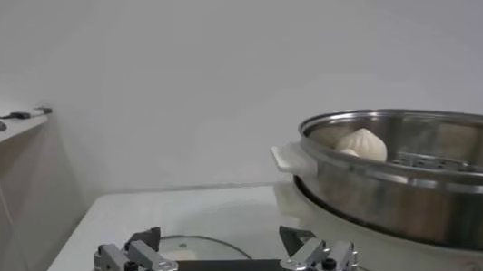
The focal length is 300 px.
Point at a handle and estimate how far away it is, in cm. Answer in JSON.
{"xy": [294, 162], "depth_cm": 35.9}
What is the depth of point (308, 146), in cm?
36.1
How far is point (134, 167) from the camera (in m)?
0.75
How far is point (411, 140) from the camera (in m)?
0.48
